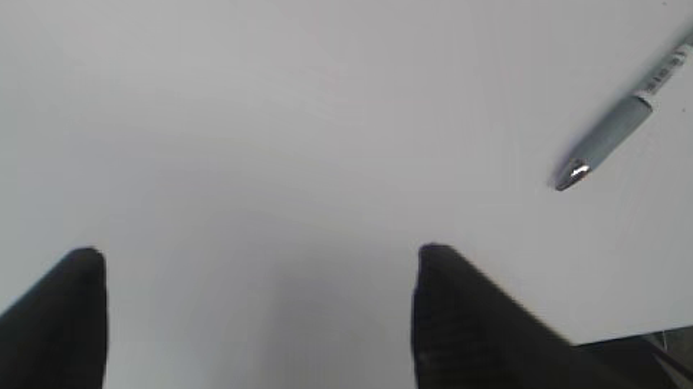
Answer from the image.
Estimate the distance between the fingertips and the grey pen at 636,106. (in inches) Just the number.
10.8
